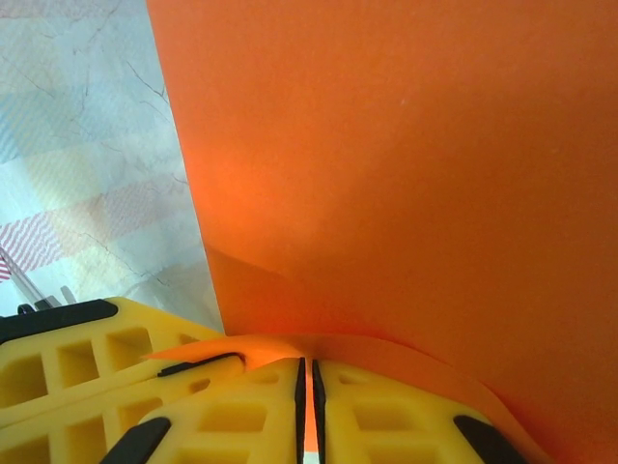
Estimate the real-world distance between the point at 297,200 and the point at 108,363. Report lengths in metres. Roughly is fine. 0.07
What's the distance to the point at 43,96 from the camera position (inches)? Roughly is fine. 6
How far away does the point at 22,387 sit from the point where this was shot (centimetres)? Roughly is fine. 9
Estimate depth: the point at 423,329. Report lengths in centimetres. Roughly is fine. 7
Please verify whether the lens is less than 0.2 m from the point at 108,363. yes
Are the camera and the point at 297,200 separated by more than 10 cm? no
